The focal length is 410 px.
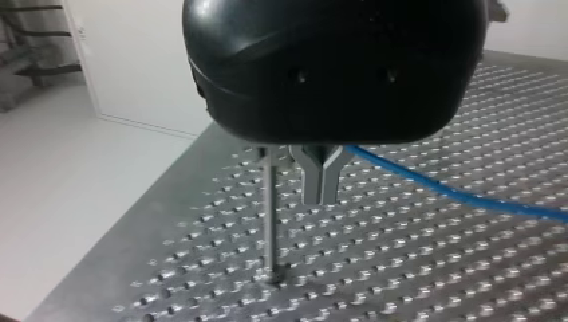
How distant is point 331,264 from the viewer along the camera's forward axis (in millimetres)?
297

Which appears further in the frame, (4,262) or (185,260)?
(4,262)

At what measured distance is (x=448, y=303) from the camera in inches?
10.76

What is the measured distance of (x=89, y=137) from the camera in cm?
163.3

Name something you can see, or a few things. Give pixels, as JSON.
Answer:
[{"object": "blue cable", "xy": [456, 195]}]

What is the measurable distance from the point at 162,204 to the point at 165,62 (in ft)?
3.982

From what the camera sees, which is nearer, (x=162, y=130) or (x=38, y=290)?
(x=38, y=290)

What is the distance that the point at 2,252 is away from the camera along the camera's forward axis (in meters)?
1.184

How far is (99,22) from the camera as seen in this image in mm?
1424

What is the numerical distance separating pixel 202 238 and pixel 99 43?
1.416m

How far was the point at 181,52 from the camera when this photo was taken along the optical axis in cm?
139.4

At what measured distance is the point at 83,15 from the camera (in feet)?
4.689

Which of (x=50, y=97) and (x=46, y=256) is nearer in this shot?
(x=46, y=256)

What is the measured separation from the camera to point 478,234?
32.6 centimetres

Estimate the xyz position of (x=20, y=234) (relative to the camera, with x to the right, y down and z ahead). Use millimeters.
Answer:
(-810, 195, 1242)

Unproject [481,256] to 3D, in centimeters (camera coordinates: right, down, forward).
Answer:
(14.6, 6.5, 30.7)

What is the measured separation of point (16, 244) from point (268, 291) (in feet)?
4.030

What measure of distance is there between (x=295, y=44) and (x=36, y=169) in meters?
1.667
